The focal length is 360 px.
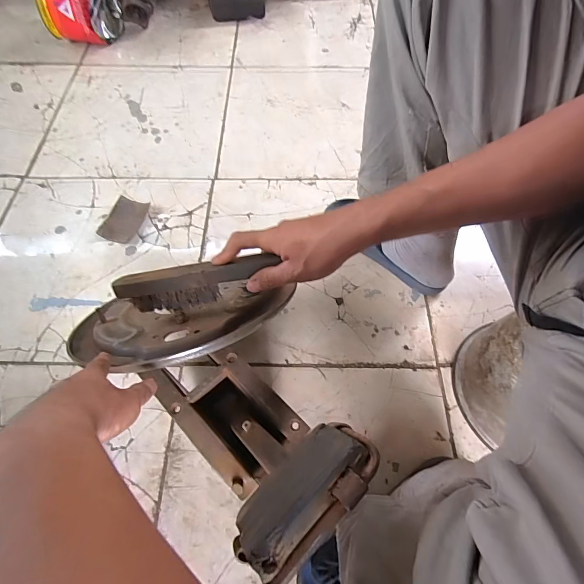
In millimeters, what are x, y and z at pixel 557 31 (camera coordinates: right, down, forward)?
(218, -215, 295)

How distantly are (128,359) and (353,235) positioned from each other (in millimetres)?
270

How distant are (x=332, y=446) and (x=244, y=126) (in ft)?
2.64

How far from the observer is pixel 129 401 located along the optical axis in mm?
279

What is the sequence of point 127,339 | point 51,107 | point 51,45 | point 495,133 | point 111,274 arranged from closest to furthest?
point 495,133 < point 127,339 < point 111,274 < point 51,107 < point 51,45

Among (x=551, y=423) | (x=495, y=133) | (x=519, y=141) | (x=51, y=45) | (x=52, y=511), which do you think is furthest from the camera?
(x=51, y=45)

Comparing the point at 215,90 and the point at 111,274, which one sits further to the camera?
the point at 215,90

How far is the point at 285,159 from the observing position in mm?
788

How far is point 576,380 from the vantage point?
0.25 m

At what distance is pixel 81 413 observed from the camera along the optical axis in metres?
0.21

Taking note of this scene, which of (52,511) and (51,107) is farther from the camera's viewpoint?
(51,107)

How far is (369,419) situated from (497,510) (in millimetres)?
382

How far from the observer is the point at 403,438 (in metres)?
0.51

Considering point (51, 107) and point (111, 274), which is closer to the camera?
point (111, 274)

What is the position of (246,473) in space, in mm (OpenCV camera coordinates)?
(-47, 187, 370)

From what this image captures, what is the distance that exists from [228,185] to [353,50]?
23.31 inches

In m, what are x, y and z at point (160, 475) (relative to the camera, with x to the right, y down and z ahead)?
(-0.180, 0.251, 0.491)

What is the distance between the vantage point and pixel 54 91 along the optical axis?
870 mm

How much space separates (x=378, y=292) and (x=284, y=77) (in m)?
0.66

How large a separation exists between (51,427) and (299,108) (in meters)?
0.87

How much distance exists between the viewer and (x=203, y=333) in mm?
385

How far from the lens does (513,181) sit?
11.37 inches

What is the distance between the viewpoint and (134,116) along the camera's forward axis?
2.773 feet
